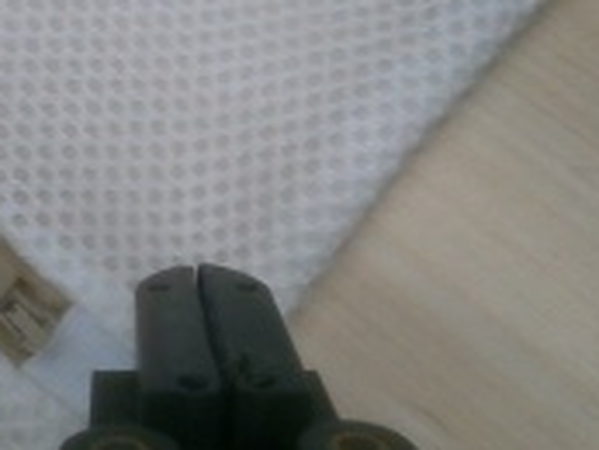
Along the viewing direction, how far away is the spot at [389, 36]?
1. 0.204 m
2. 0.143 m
2. 0.143 m
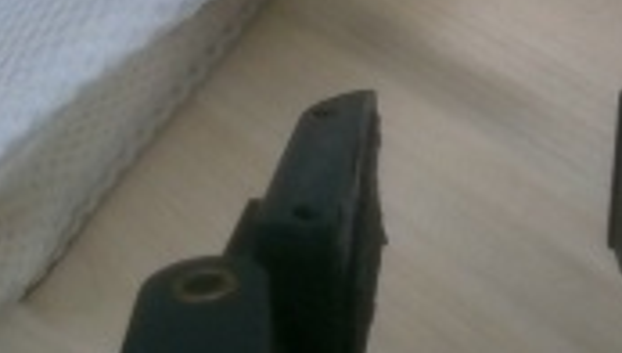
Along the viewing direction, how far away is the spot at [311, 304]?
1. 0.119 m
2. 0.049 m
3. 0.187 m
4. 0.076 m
4. 0.076 m
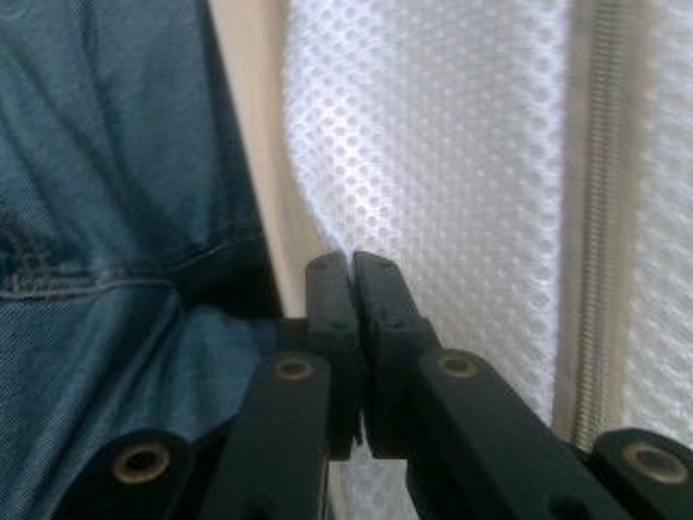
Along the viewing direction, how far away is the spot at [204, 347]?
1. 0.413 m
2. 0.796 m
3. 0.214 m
3. 0.214 m
